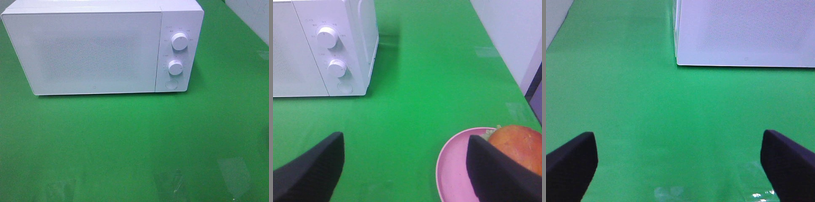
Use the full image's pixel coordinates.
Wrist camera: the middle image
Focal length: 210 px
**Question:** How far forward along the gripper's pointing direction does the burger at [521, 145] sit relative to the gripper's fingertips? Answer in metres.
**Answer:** 0.16m from the fingertips.

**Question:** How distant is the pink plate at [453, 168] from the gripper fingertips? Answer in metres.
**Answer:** Something like 0.30m.

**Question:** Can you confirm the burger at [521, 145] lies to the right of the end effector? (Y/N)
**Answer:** Y

